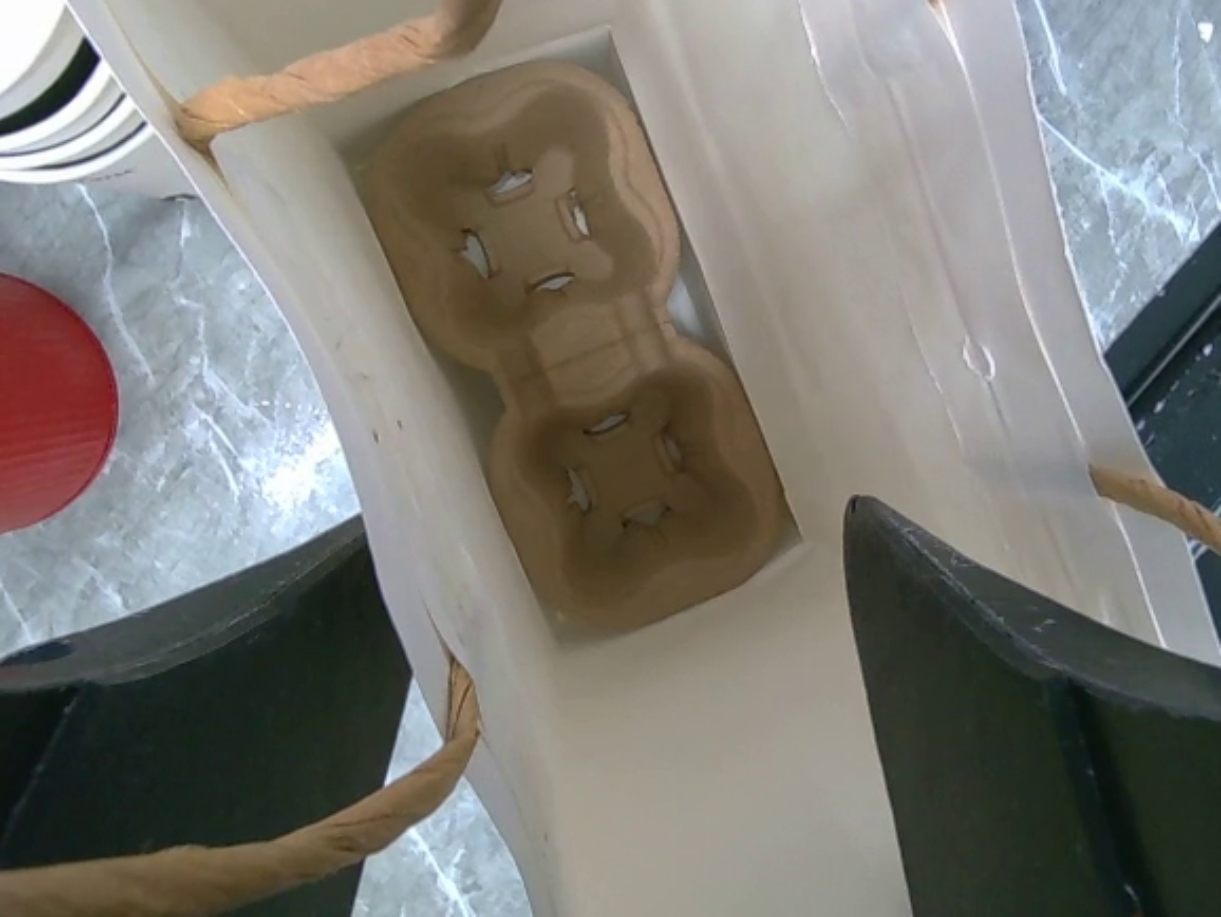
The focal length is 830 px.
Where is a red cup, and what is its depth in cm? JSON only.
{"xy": [58, 387], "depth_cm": 29.8}
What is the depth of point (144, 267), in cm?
33.3
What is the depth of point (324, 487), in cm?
35.1
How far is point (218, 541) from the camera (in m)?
0.346
